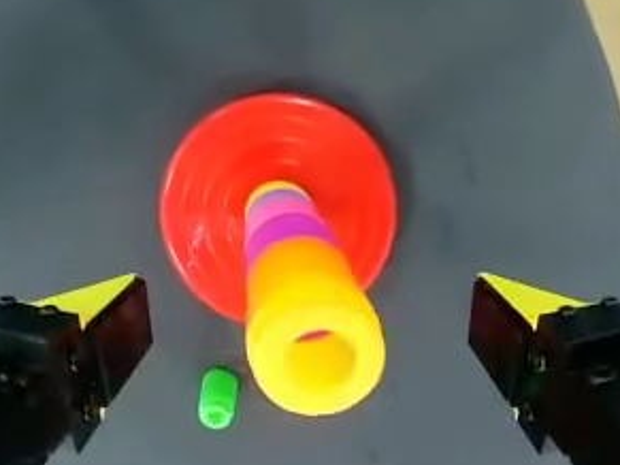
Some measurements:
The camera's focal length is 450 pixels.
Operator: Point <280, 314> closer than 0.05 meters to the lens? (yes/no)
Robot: No.
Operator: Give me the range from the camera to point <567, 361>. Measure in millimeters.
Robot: 67 millimeters.
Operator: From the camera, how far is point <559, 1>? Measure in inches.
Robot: 13.0 inches.
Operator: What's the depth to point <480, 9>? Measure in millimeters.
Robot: 326 millimeters.
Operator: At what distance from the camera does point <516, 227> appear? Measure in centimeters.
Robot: 35.9 centimeters.
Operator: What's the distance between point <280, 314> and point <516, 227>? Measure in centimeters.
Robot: 32.0 centimeters.
